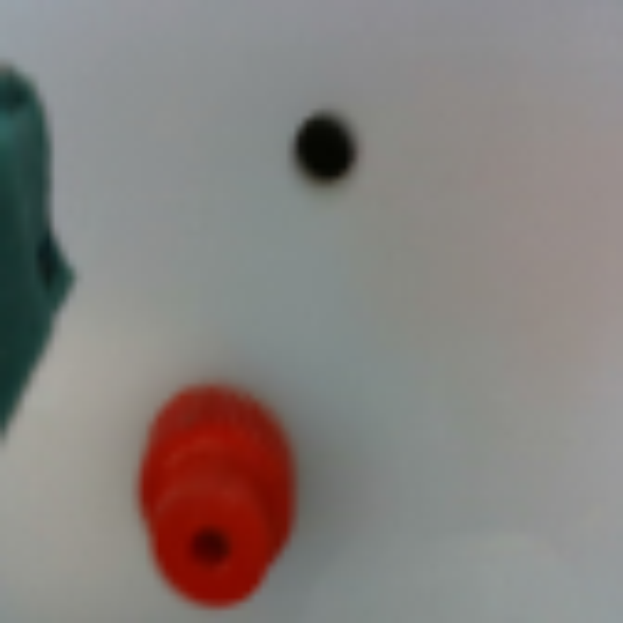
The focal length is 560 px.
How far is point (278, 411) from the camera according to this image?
1.080ft

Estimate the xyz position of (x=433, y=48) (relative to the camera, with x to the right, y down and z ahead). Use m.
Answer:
(0.063, -0.139, 0.269)

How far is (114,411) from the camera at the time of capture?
335 mm

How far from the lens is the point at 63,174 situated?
297 mm

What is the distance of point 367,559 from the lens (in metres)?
0.359

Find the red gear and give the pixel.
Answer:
(218,485)

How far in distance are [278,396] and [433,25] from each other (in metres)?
0.225

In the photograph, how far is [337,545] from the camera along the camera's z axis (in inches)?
14.03

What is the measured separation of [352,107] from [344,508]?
24.4 cm

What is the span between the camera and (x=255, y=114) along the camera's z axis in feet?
0.927

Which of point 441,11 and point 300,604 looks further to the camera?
point 300,604

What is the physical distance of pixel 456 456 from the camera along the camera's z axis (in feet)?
1.100

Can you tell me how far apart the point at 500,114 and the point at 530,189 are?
0.142 feet

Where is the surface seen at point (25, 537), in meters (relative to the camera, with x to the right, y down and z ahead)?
(-0.209, 0.163, 0.359)

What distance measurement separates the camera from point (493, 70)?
27.1 centimetres

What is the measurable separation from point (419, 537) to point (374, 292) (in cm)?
17.3
